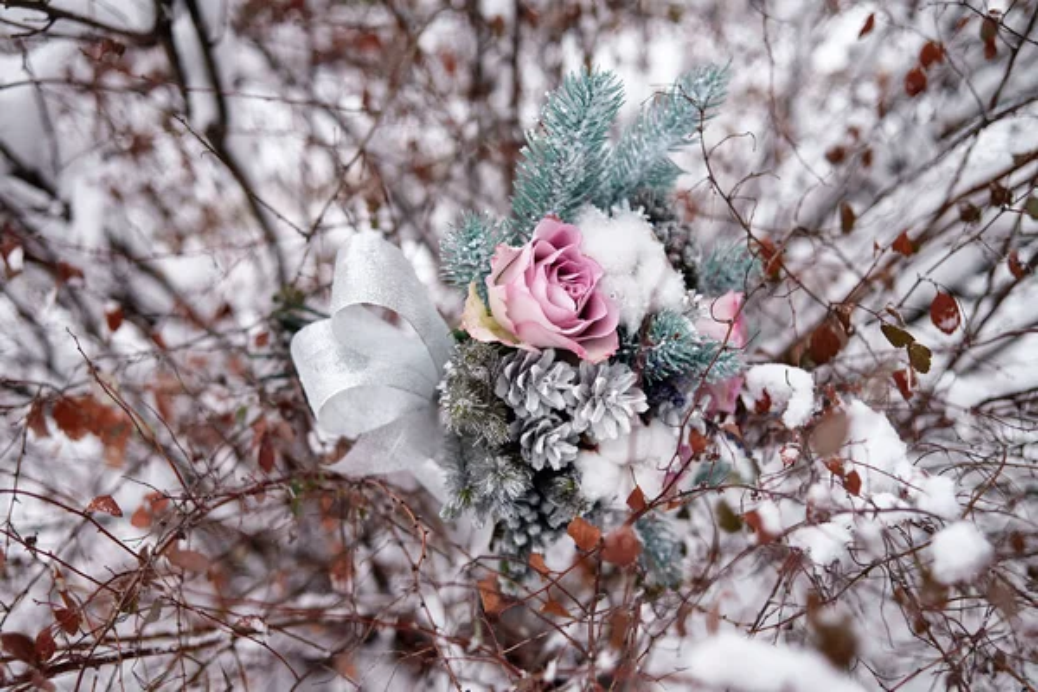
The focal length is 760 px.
How broad is the pink rose seen at (547,296) in cm? No need to be exact. Answer: About 7 centimeters.
Let's figure out how wide the silver ribbon is. Answer in cm. No need to be exact. Answer: About 8 centimeters.
width of the pine cone seen at (606,400) in cm? No need to be exact. Answer: About 3 centimeters.
Would the green foliage seen at (566,151) go between two walls 1.9 centimeters apart? Return a boolean. Answer: False
